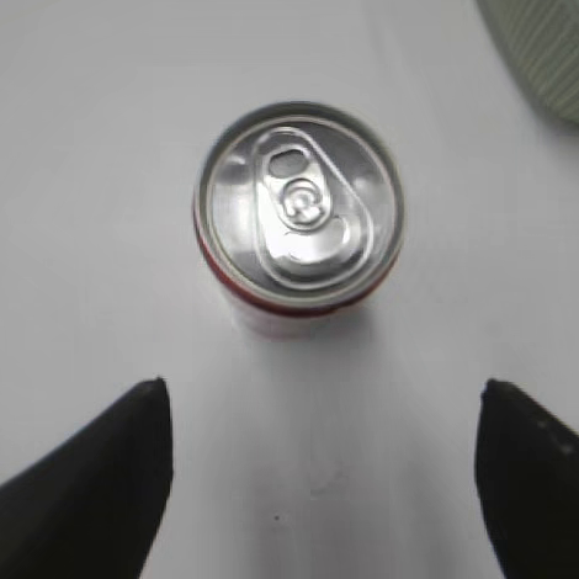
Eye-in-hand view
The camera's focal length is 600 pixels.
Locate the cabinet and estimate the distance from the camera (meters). Not in view.
